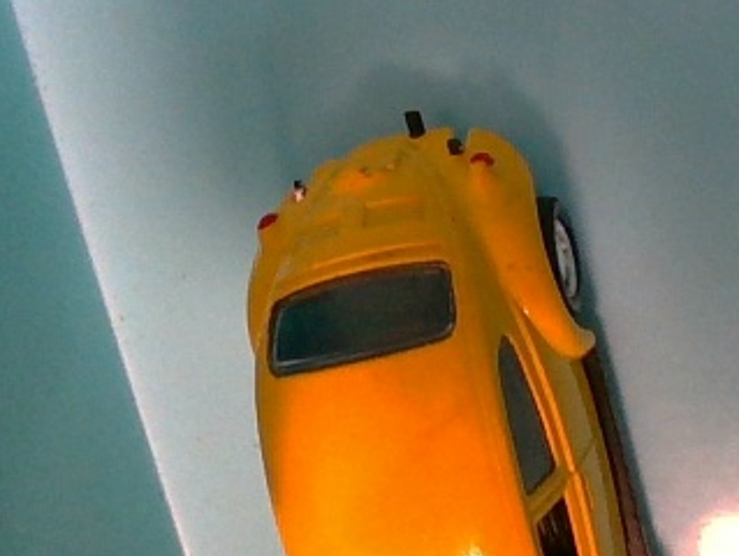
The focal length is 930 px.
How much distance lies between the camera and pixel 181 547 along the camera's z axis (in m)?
0.17

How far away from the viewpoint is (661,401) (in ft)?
0.45

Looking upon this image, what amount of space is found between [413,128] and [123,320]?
0.06 metres

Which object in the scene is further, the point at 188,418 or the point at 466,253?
the point at 188,418

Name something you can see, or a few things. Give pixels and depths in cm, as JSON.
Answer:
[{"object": "car", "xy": [455, 499], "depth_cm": 10.4}]

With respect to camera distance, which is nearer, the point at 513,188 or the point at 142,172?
the point at 513,188

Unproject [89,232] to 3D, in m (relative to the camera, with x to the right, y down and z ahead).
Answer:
(-0.045, -0.007, 0.161)

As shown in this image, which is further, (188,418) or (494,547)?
(188,418)

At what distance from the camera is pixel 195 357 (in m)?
0.16

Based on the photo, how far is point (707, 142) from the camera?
0.13 metres

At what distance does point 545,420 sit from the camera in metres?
0.11

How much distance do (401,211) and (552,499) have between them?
0.04m

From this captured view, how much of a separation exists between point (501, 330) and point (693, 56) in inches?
1.98

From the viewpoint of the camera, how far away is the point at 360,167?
0.13 metres

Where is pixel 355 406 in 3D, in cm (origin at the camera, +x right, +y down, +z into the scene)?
(-0.2, 1.5, 10.8)

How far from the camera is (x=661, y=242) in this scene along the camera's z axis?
133 mm

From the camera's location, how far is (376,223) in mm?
119

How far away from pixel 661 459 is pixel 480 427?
0.05 m
